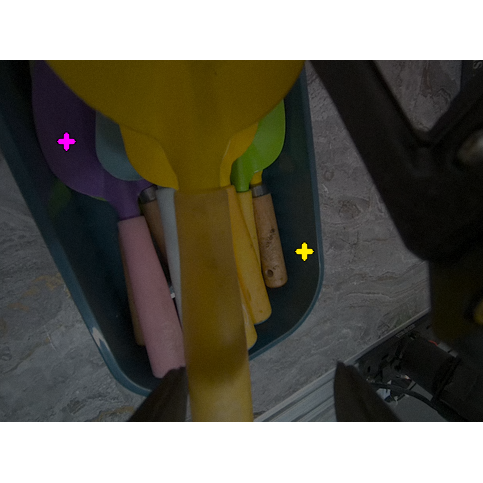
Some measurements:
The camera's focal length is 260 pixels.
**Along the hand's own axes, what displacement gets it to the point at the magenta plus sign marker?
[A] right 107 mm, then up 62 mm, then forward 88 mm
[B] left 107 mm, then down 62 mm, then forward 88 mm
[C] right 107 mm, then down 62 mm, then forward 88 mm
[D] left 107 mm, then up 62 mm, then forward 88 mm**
D

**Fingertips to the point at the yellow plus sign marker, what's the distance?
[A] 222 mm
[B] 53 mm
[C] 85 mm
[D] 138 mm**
D

